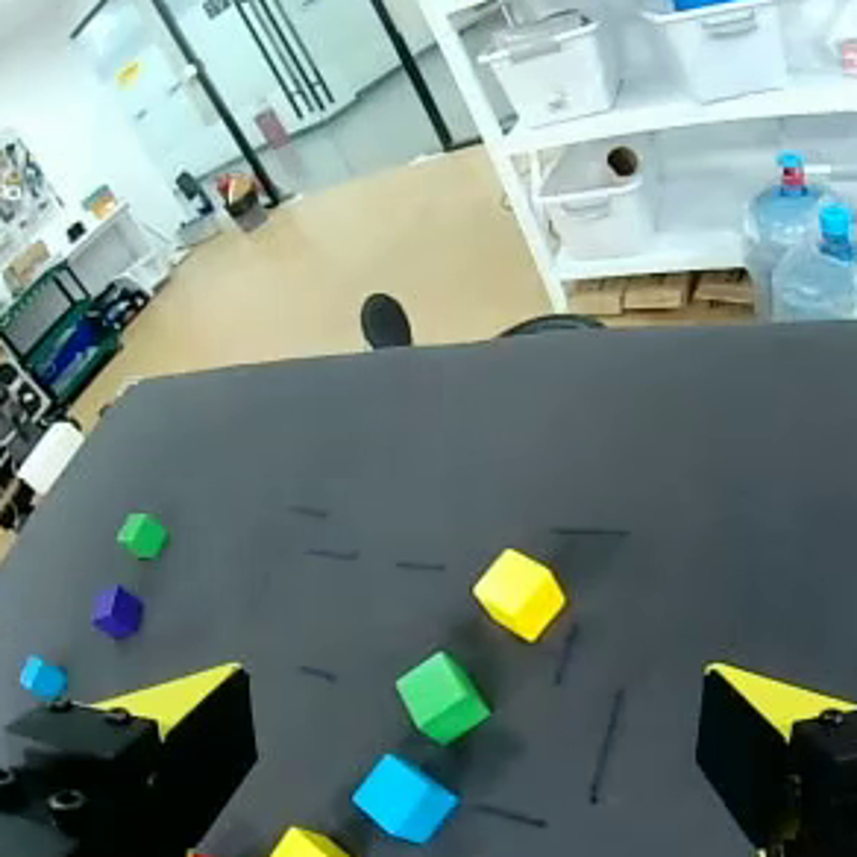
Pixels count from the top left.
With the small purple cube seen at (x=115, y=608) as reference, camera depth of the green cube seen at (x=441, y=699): closer.
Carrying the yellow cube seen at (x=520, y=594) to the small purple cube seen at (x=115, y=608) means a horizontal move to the left in the frame.
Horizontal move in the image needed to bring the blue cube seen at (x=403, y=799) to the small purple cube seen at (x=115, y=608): left.
